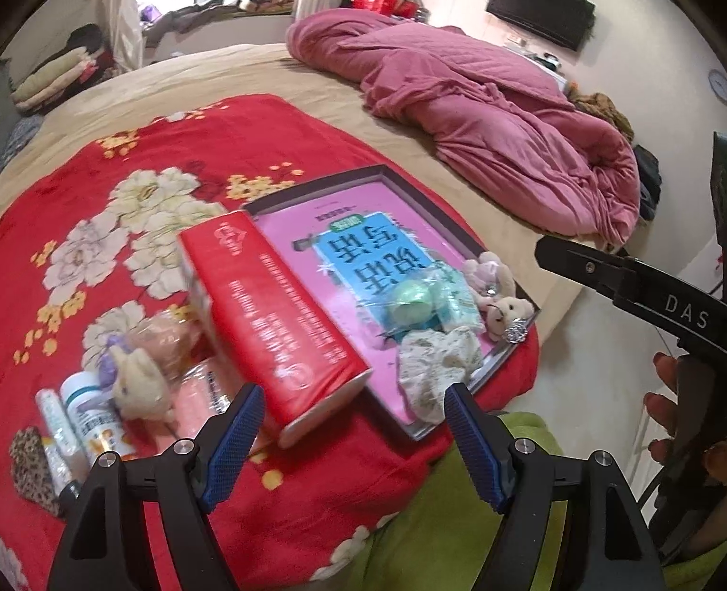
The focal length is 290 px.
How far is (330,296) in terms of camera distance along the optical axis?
296 mm

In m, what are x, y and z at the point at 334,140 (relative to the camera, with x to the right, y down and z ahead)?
(-0.051, -0.284, 0.482)

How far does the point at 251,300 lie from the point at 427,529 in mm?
245

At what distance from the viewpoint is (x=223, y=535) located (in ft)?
0.475

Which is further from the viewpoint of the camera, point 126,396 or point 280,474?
point 280,474

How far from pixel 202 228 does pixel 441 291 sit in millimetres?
222

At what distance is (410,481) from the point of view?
212mm

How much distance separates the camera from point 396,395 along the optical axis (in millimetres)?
251

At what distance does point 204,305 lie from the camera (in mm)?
179

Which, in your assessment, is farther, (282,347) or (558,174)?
(558,174)

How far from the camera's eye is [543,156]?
1.556 feet

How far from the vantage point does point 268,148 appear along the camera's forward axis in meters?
0.438

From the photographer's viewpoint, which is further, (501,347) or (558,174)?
(558,174)

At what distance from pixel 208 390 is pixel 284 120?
1.716 feet

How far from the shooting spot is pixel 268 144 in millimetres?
445

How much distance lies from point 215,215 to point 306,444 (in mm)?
291

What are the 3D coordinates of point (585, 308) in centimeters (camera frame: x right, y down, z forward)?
(107.8, 4.9, 112.3)

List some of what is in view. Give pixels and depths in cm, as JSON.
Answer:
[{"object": "red floral blanket", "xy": [173, 140], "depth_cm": 41.1}, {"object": "red box", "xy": [273, 326], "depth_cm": 17.9}, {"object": "floral cloth", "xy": [439, 364], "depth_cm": 21.1}, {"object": "plush bunny", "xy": [137, 383], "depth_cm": 15.1}, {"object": "grey tray", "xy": [486, 366], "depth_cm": 27.0}, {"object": "bag", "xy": [410, 302], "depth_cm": 25.9}]
